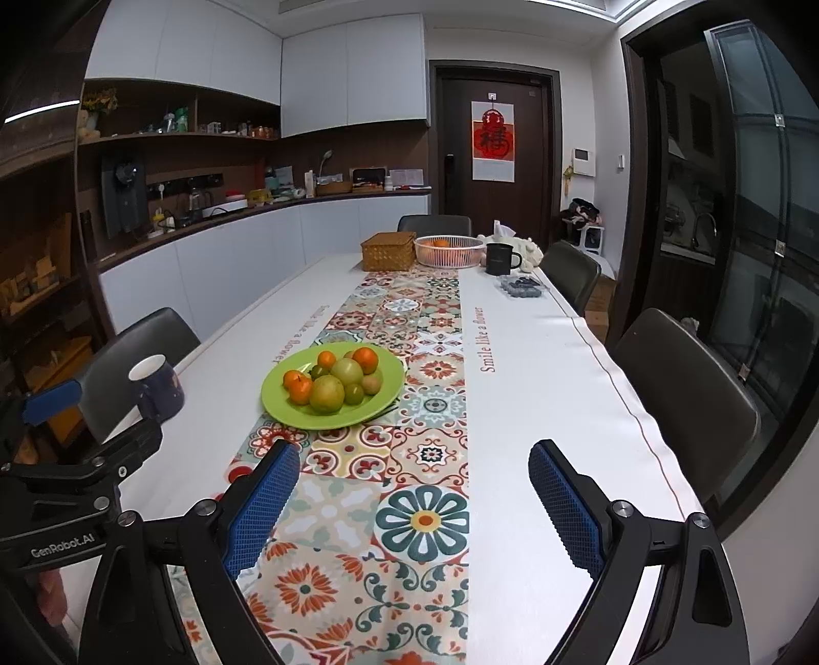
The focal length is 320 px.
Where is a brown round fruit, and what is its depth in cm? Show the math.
Location: (328, 391)
Edge pixels: (323, 413), (331, 376)
Span in the image = sqrt((331 - 323)^2 + (413 - 376)^2) = 38 px
True span ≈ 5.0 cm
Distance = focal length * true span / span in the image = 320 * 5.0 / 38 = 42.1 cm
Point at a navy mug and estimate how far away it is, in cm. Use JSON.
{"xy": [157, 389], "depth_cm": 36.5}
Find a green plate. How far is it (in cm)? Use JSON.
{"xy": [280, 407], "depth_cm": 40.5}
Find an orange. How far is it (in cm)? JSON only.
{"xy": [365, 356], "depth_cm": 47.5}
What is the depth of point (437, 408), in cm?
42.5
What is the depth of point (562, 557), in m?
0.225
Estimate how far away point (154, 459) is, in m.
0.316
